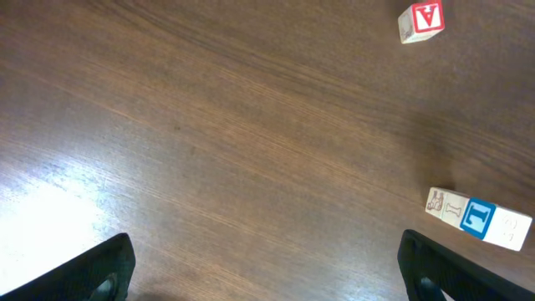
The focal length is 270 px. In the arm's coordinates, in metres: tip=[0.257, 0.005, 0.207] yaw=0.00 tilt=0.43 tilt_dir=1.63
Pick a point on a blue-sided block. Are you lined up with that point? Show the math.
Blue-sided block: pixel (480, 210)
Where the gripper would land: (272, 175)
Error right in the image ≈ 0.181 m
Error up in the image ≈ -0.020 m
Image right, in the arm's axes = (cos(yaw), sin(yaw)) = (cos(0.00), sin(0.00)) = (1.000, 0.000)
Image up, in the arm's axes = (-sin(yaw), cos(yaw)) = (0.000, 1.000)
Move = error right × image right + error up × image up = 0.181 × (1.000, 0.000) + (-0.020) × (0.000, 1.000) = (0.181, -0.020) m
Target = tip + move = (0.257, 0.005) + (0.181, -0.020) = (0.438, -0.015) m
Distance to move = √(0.181² + (-0.020)²) = 0.182 m
Lined up (within 0.02 m)? 0.182 ≥ 0.02, so no
